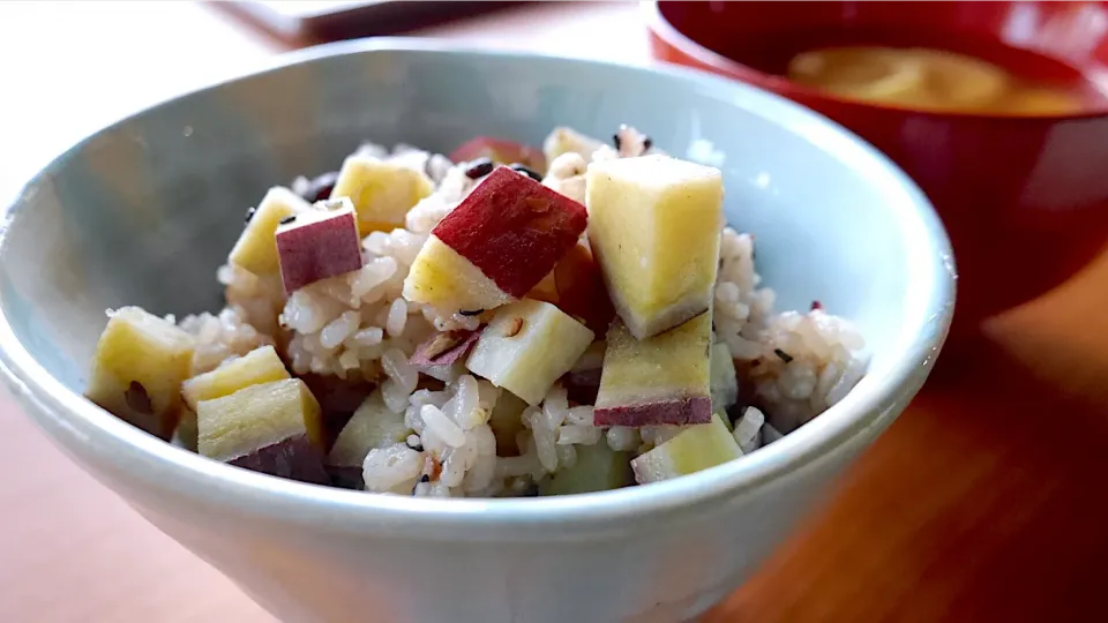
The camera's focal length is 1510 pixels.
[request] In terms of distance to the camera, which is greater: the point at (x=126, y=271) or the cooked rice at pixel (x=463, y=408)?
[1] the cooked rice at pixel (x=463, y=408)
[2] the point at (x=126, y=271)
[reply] 2
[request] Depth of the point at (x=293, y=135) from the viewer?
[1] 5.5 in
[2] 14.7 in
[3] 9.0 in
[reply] 3
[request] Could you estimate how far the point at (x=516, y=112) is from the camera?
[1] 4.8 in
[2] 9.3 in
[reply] 2
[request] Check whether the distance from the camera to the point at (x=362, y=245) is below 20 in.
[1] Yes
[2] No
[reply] 1
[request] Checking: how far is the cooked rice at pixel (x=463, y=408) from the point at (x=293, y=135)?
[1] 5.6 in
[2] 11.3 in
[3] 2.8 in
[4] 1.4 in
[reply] 3
